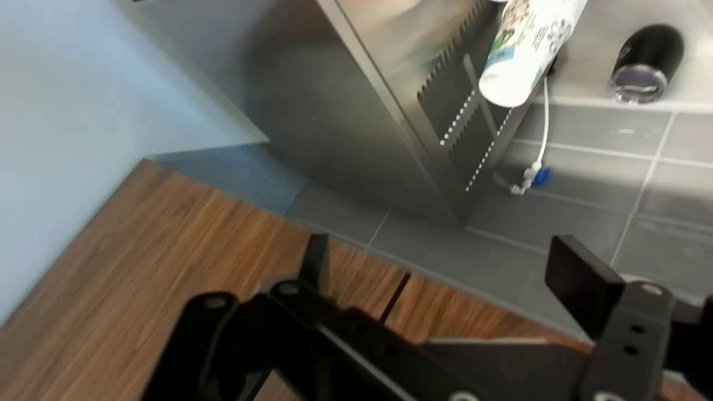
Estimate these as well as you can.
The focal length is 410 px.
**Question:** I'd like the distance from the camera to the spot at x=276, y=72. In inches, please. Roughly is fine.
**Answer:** about 20 in

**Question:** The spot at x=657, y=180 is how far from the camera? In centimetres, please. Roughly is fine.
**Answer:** about 66 cm

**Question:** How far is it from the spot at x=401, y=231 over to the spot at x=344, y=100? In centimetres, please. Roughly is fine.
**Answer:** about 41 cm

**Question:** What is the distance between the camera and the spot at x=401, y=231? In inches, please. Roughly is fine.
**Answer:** about 33 in

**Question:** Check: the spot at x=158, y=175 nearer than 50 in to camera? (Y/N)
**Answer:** Y

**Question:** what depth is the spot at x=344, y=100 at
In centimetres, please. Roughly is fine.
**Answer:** about 48 cm

